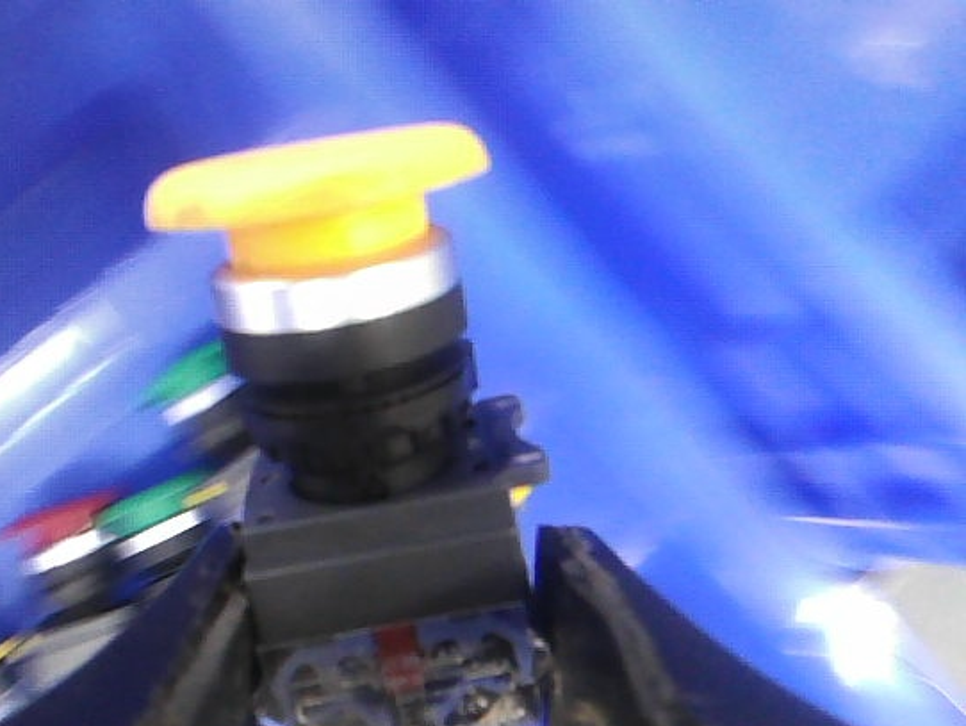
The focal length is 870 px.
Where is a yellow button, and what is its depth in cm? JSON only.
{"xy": [334, 204], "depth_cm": 9.3}
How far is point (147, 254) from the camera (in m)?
0.330
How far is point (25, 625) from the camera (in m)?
0.299
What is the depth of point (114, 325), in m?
0.326
